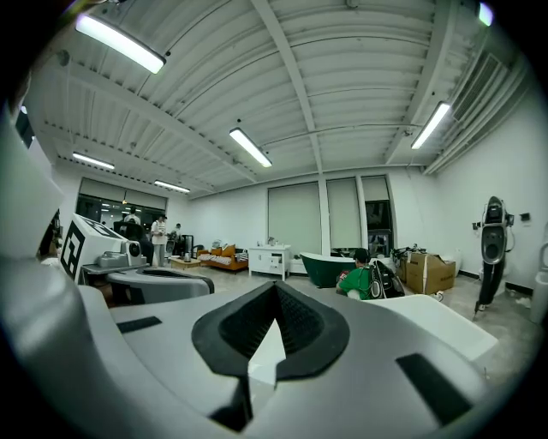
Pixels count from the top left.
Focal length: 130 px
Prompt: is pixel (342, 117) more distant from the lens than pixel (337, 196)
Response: No

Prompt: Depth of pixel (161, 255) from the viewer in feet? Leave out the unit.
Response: 9.5

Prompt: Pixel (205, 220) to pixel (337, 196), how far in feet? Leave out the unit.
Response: 16.2

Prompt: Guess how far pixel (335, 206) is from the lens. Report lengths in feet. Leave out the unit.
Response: 11.1

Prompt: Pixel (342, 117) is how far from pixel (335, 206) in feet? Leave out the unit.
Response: 7.3

